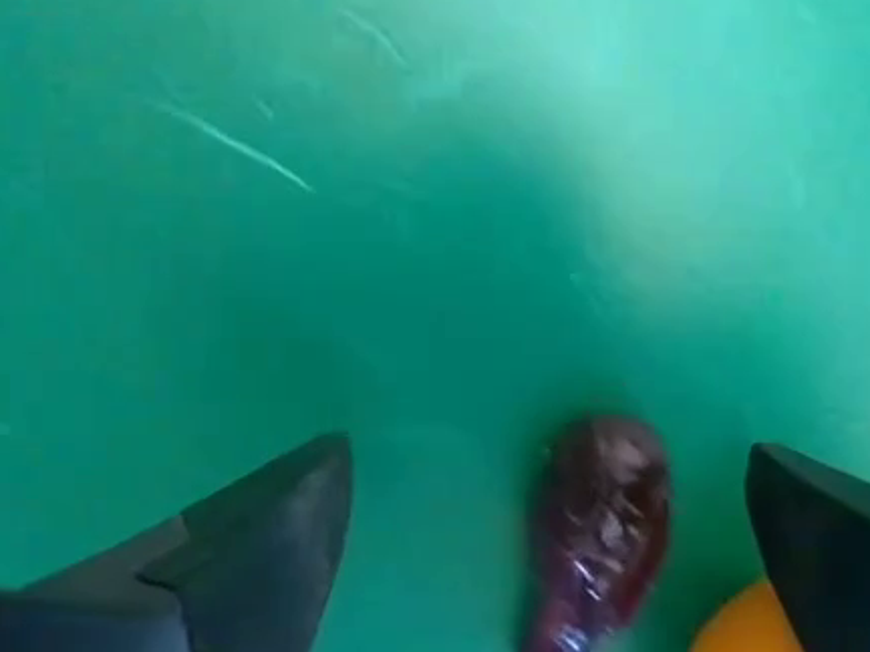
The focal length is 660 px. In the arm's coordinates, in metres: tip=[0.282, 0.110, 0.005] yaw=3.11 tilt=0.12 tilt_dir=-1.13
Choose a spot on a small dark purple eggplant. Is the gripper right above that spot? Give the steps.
Small dark purple eggplant: pixel (595, 538)
Going straight down, the gripper lands at: (559, 461)
Error right in the image: about 0.005 m
Error up in the image: about -0.011 m
Image right, in the arm's axes = (cos(yaw), sin(yaw)) = (cos(3.11), sin(3.11)) = (-1.000, 0.032)
Image up, in the arm's axes = (-sin(yaw), cos(yaw)) = (-0.032, -1.000)
Move = error right * image right + error up * image up = 0.005 * (-1.000, 0.032) + (-0.011) * (-0.032, -1.000) = (-0.005, 0.011) m
New position = tip + move = (0.282, 0.110) + (-0.005, 0.011) = (0.277, 0.121) m
Distance to move = sqrt((-0.005)^2 + 0.011^2) = 0.012 m
Lined up (within 0.02 m)? 0.012 < 0.02, so yes
